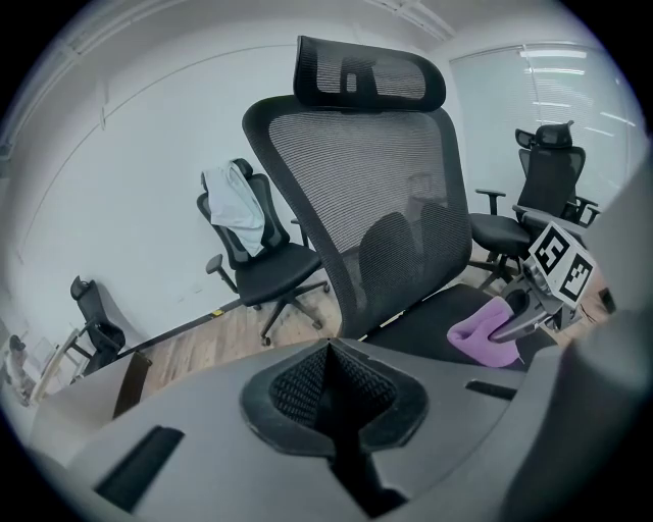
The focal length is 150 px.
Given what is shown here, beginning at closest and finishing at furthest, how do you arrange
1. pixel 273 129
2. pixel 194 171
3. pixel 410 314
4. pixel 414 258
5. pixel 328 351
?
1. pixel 328 351
2. pixel 273 129
3. pixel 414 258
4. pixel 410 314
5. pixel 194 171

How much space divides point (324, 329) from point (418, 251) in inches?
31.58

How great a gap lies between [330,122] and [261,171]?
0.999 m

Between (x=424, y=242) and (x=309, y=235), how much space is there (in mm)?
264

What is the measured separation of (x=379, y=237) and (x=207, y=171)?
112.9cm

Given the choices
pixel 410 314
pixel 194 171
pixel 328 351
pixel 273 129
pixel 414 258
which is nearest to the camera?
pixel 328 351

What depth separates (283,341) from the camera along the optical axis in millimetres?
935

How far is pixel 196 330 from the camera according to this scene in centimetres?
116.7

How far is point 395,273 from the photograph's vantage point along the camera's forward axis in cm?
31.0

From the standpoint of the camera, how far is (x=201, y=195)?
0.799 m

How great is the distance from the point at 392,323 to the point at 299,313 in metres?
0.805

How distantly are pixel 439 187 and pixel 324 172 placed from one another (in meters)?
0.288

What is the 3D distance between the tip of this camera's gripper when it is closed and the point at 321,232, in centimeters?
17.3

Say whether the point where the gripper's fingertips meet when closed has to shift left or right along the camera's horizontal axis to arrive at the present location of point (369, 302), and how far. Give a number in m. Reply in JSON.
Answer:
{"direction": "right", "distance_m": 0.081}

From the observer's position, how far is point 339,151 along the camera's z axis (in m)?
0.237

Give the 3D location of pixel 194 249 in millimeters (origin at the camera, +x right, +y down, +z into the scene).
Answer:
(-1046, -112, 1005)

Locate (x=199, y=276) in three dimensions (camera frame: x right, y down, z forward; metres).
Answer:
(-1.080, 0.116, 1.099)

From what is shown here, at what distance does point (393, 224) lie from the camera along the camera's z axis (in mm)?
287

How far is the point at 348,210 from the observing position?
25.9 centimetres

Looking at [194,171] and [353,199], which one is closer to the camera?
[353,199]

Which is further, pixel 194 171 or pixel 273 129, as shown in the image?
pixel 194 171

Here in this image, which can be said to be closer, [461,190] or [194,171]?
[461,190]

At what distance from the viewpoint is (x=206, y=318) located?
1234 millimetres

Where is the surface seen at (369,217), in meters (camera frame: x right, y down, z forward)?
(0.081, -0.084, 0.272)

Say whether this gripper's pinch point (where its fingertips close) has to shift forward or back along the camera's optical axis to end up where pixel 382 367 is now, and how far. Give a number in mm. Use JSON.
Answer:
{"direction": "back", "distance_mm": 44}

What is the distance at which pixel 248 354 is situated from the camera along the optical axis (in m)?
0.892

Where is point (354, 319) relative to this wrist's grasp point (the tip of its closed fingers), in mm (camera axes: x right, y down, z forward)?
(49, 59, 183)
